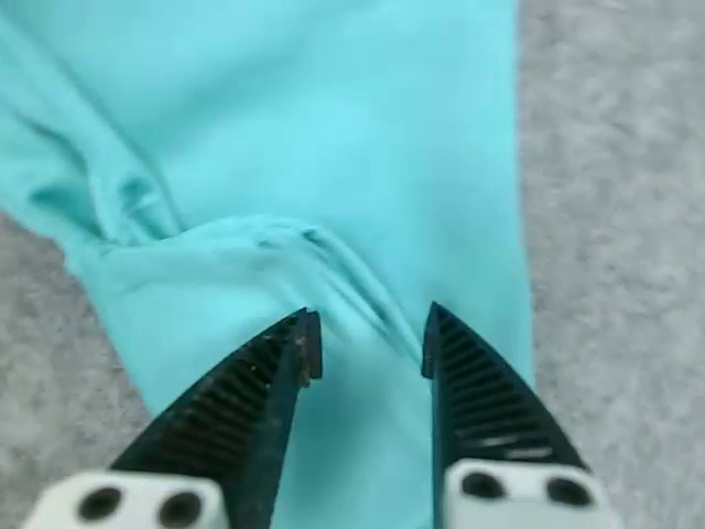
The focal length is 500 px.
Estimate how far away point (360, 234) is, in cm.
14.2
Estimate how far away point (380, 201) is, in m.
0.140
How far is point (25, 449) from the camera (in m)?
0.167
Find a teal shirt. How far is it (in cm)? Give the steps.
Location: (329, 132)
Opposite edges: (66, 264), (525, 264)
Apparent span = 525 - 66 = 459 px
Physical span: about 12.9 cm
Distance from the camera = focal length * physical span / apparent span = 500 * 12.9 / 459 = 14.1 cm
